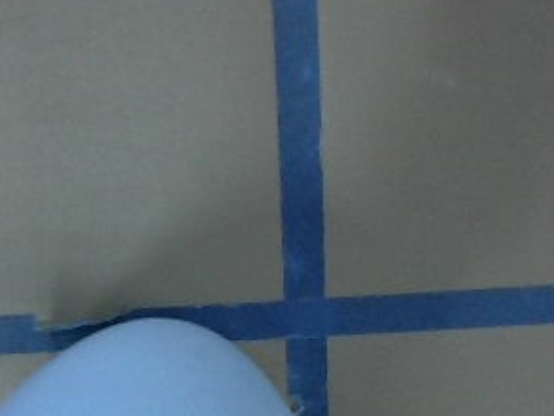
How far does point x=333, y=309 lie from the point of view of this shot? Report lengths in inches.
Roughly 9.5in.
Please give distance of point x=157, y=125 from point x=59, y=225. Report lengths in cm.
Roughly 3.8cm.
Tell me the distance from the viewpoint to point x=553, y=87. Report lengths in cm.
Roughly 22.6cm.
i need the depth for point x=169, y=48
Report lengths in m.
Roughly 0.222m.
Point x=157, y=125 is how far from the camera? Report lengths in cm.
Roughly 22.7cm.
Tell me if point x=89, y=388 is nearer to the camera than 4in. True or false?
False.
